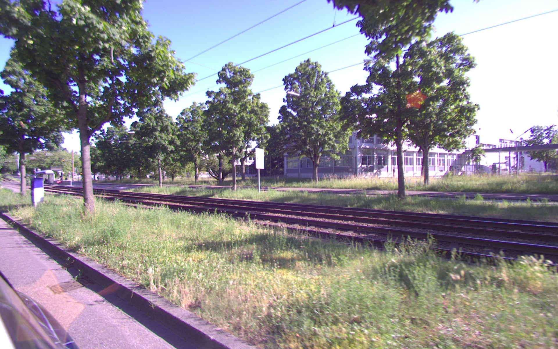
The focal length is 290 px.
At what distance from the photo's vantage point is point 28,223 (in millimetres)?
9115

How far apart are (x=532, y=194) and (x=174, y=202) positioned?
22.9m

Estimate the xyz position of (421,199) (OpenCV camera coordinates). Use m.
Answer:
(7.03, 1.23, 13.89)

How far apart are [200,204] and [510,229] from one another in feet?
45.6

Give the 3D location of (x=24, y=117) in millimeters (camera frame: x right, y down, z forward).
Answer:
(-13722, -2953, 15884)

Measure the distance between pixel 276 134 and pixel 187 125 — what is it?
1978 cm

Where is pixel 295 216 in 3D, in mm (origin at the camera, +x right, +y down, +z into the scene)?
(873, 1717, 11986)

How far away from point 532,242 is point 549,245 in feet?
0.95

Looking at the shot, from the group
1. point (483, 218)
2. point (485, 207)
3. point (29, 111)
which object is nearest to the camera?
point (483, 218)

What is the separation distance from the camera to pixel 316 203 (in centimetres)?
1501

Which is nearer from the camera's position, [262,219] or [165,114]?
[262,219]

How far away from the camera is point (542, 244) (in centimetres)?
649

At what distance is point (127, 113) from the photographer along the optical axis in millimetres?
9103

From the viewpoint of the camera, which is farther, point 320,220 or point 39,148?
point 39,148

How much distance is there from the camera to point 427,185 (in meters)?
24.4

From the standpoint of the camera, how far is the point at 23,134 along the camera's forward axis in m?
17.1

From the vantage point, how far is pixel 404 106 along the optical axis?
1196cm

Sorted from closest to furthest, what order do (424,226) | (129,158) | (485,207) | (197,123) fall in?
(424,226), (485,207), (197,123), (129,158)

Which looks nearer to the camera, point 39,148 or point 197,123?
point 39,148

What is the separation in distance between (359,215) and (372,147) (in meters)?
32.2

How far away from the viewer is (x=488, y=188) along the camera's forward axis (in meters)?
20.7

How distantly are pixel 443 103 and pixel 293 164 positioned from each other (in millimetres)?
41073

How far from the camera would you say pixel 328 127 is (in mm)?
32038
